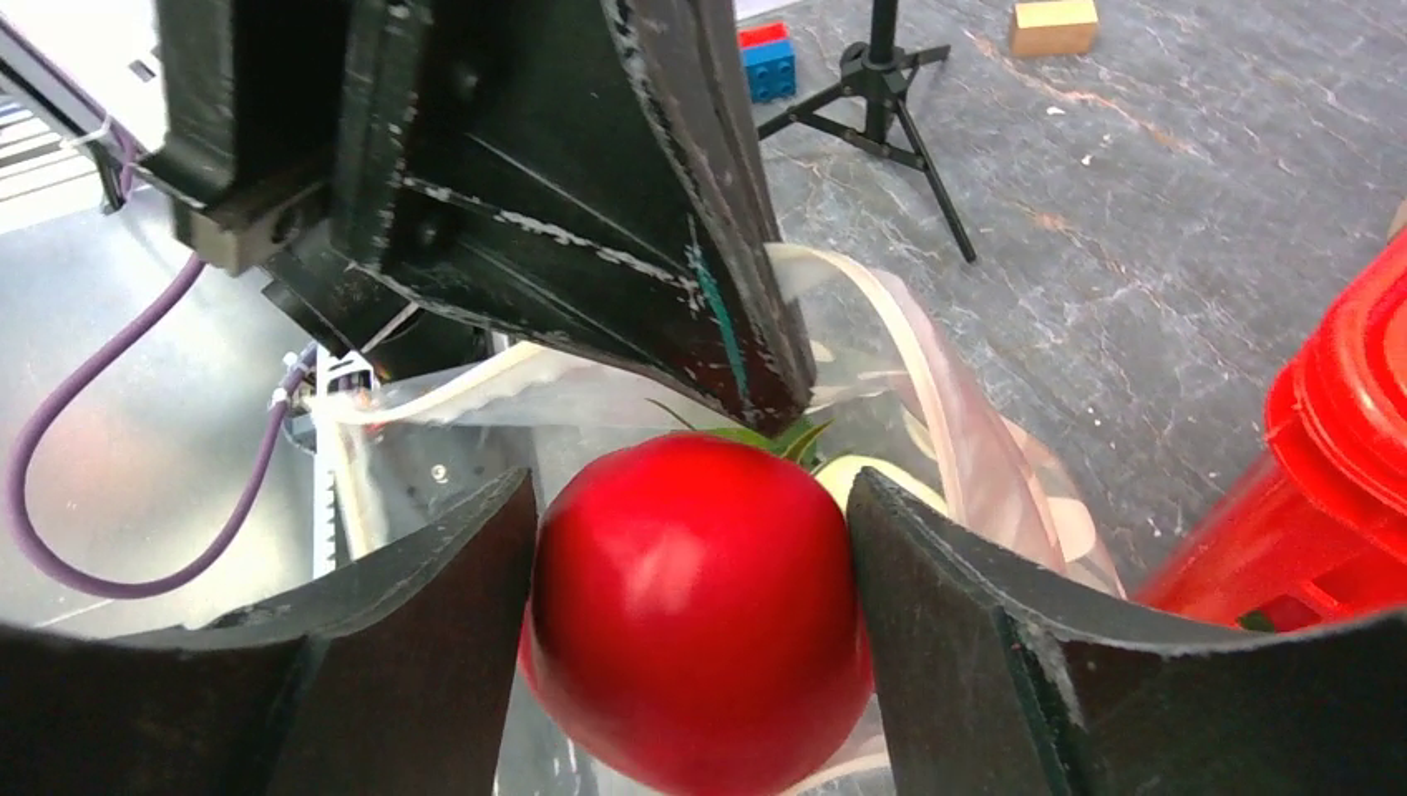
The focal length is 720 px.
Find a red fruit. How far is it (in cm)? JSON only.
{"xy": [696, 655], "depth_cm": 11.4}
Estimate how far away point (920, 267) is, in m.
0.43
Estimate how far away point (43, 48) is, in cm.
27.9
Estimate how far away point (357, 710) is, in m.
0.07
